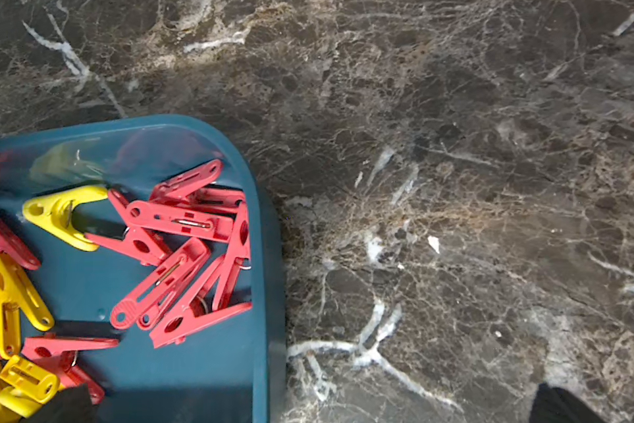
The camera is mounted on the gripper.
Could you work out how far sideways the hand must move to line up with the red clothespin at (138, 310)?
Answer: 0.095m to the left
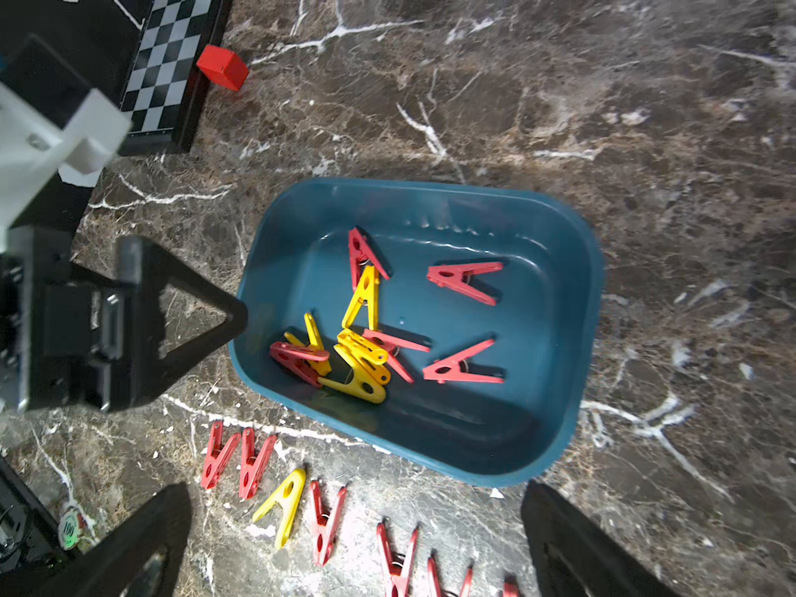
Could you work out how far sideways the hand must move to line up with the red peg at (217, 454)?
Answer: 0.134m to the left
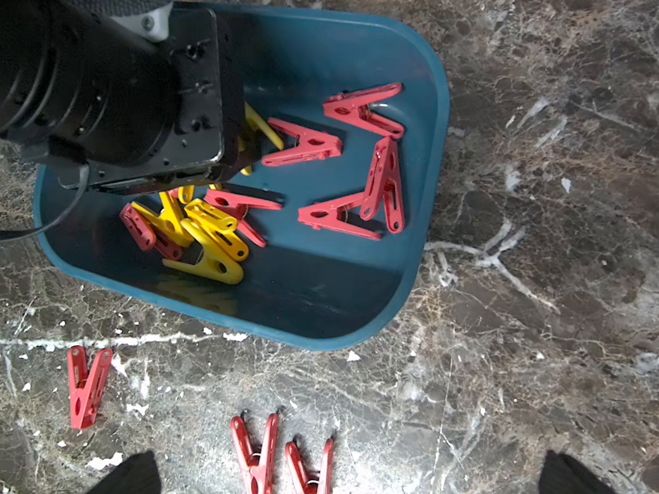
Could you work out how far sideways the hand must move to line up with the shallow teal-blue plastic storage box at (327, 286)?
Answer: 0.015m to the left
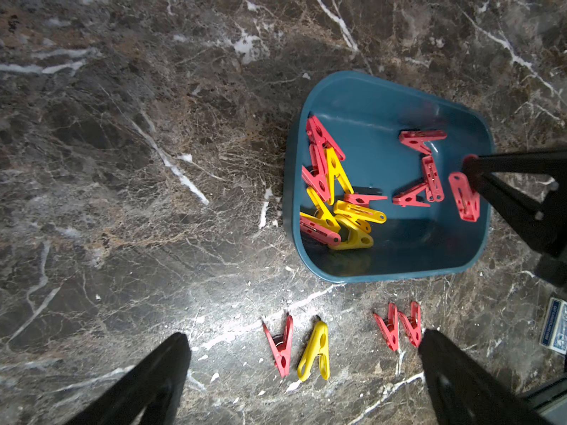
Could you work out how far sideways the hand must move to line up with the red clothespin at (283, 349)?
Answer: 0.019m to the left
